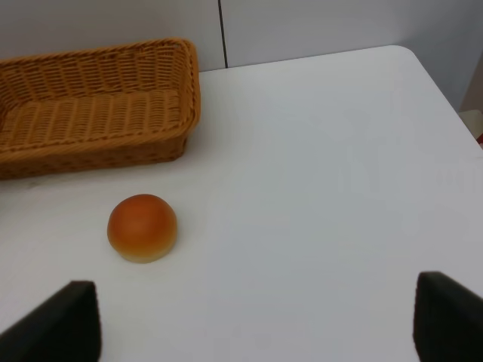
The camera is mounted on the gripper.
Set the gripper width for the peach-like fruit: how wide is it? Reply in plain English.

For the peach-like fruit, the width is 2.6 inches.

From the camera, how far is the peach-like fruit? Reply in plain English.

The depth of the peach-like fruit is 16.6 inches.

